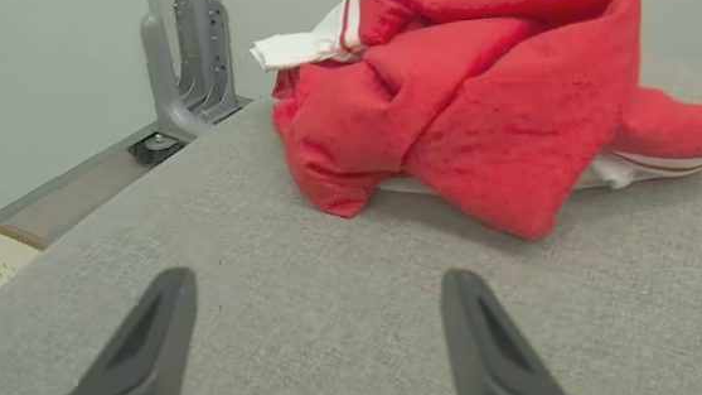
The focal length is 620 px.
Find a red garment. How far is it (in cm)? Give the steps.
Location: (487, 94)
Edge pixels: (294, 178), (640, 19)
Span in pixels = √((640 − 294)² + (178 − 19)²) = 381 px
Actual span ≈ 15.8 cm
Depth = focal length × actual span / span in pixels = 620 × 15.8 / 381 = 25.7 cm
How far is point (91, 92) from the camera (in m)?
0.828
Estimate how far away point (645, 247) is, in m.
0.257
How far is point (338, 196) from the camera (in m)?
0.282
